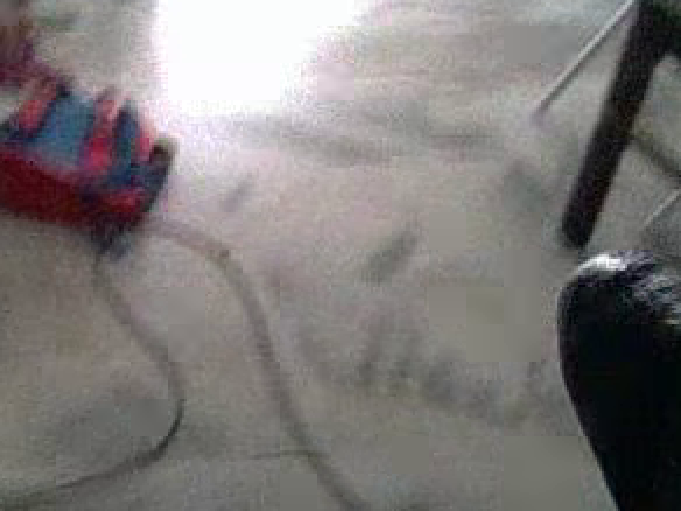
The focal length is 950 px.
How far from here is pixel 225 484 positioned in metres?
1.001

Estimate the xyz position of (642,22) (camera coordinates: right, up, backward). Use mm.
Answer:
(369, 288, -1230)

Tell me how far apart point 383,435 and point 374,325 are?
0.607 feet

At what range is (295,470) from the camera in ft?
3.379

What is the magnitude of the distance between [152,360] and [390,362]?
0.290 metres

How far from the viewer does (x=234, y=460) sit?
1.026 metres

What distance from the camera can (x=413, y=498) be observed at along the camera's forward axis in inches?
40.28

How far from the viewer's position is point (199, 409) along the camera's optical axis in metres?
1.077

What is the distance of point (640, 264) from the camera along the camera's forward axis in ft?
0.332

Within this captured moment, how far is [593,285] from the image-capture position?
0.103 metres

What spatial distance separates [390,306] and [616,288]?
1.175m

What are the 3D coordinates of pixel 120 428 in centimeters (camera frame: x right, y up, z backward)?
(-24.5, -19.3, -103.6)

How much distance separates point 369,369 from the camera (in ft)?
3.839

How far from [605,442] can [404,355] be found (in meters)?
1.107

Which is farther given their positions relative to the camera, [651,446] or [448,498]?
[448,498]
